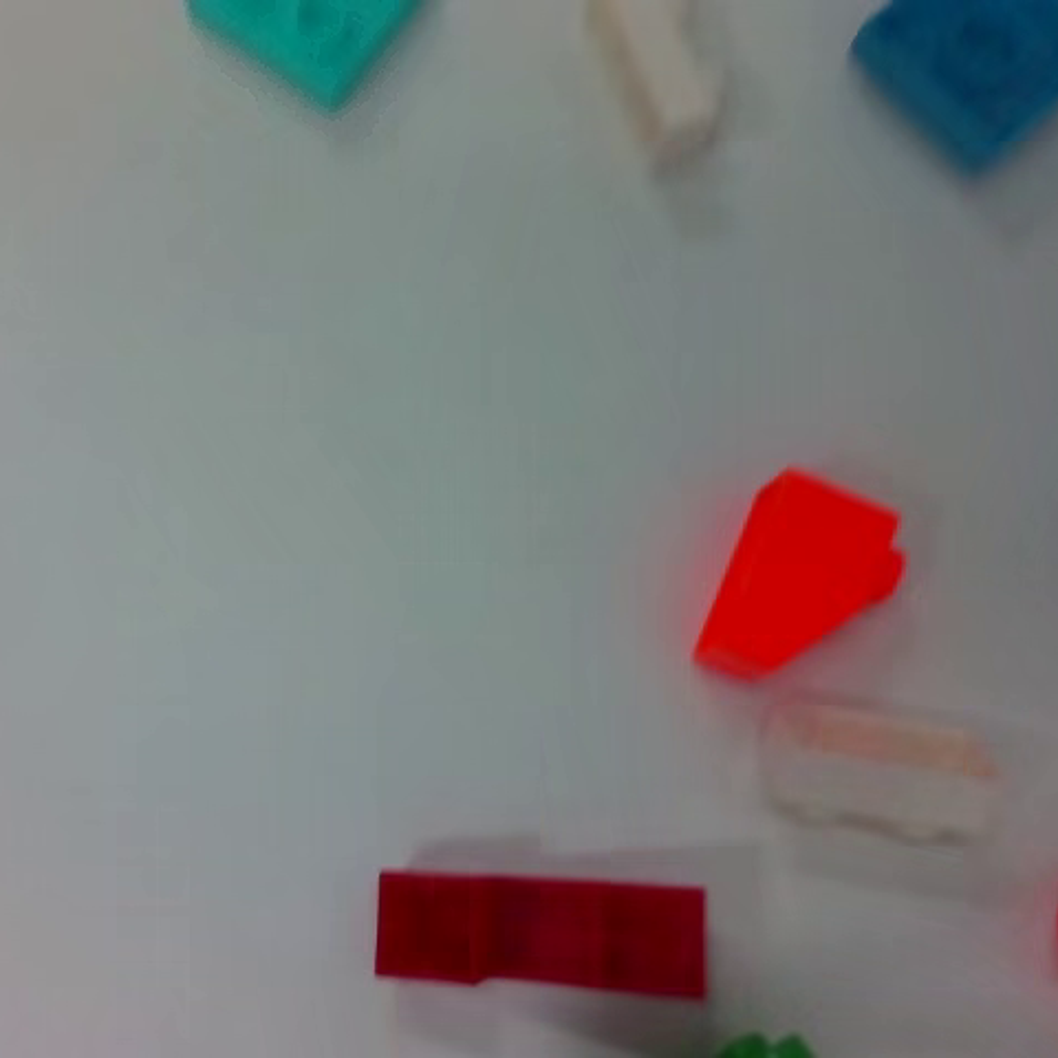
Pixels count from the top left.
1. Could a parallel gripper set to 1.1 in close around the dark red bar located at (543, 929)?
Yes
2. 2 in of clearance, enough for the red wedge located at (794, 576)?
Yes
3. Between the dark red bar located at (543, 929) and the blue block located at (986, 76), what's closest to the camera?
dark red bar
4. The dark red bar located at (543, 929) to the red wedge located at (794, 576), how far in inches?
2.5
5. Length of the dark red bar located at (543, 929) (longest side) in inches?
1.9
6. How far does the red wedge located at (794, 576) extend at its longest in inches?
1.2
